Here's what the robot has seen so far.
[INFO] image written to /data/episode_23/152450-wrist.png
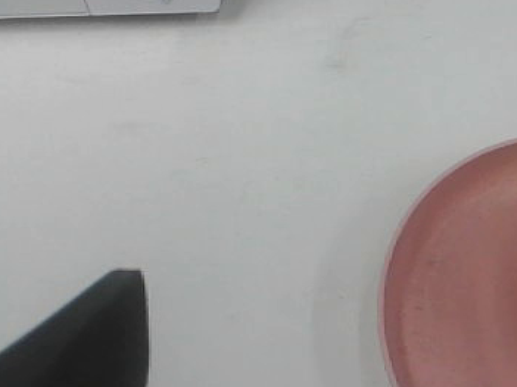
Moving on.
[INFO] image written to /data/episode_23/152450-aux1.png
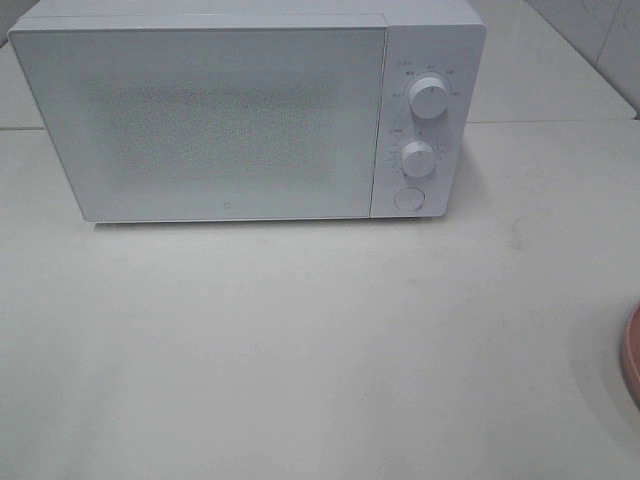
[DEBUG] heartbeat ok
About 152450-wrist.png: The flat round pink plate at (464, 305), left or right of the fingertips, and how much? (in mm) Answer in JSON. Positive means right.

{"right_mm": 58}

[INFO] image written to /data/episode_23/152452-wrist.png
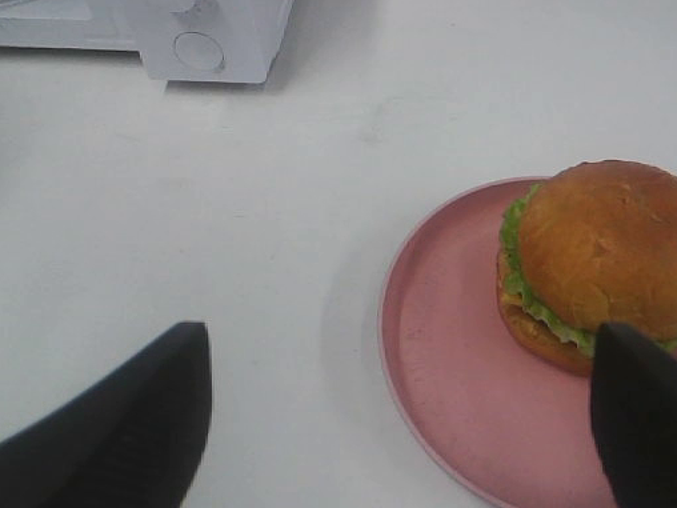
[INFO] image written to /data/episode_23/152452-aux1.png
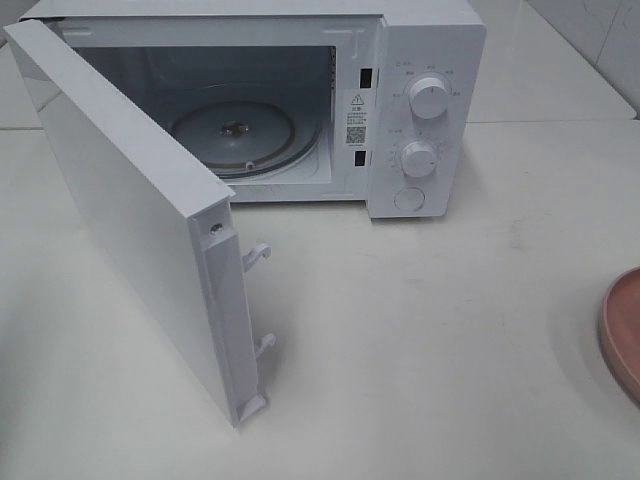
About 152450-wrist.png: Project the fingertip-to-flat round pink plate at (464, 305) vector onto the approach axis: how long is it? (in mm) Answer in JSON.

{"result_mm": 222}

